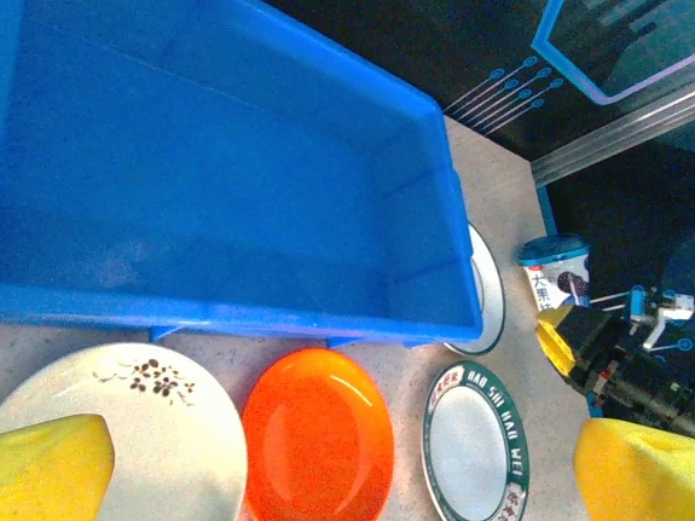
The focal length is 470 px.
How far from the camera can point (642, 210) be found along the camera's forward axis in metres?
0.758

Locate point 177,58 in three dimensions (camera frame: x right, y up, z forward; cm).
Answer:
(-13.5, 16.0, 36.9)

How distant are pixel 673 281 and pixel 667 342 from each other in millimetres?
93

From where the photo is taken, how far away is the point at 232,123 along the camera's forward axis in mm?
410

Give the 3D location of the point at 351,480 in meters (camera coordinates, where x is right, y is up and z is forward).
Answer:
(0.003, -0.180, 0.380)

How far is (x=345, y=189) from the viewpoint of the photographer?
48.1 cm

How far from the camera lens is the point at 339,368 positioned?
1.293 ft

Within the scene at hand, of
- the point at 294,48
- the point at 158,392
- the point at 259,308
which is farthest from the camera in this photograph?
the point at 294,48

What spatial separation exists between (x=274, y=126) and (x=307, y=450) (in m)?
0.288

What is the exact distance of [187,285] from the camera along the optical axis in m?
0.337

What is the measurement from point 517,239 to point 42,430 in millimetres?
715

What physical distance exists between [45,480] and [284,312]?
19.9 centimetres

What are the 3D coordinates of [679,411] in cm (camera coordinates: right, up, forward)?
(30.4, -13.8, 43.2)

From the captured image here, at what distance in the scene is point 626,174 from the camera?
2.568 feet

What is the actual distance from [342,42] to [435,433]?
1.469ft

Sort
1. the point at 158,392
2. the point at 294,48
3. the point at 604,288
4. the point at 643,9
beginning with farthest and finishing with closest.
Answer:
the point at 604,288 → the point at 643,9 → the point at 294,48 → the point at 158,392

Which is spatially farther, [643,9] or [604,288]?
[604,288]

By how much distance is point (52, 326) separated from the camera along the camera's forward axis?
0.901 feet

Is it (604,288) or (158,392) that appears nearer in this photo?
(158,392)

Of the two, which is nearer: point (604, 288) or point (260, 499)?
point (260, 499)

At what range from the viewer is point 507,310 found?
0.636 metres

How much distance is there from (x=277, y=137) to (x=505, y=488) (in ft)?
1.427

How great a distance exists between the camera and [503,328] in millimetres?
588
